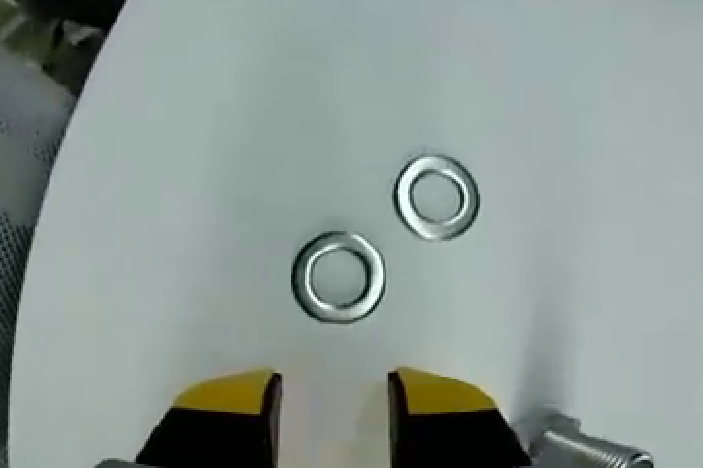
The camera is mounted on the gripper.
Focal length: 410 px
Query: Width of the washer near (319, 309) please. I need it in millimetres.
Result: 36 mm
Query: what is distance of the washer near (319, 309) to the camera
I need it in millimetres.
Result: 155 mm
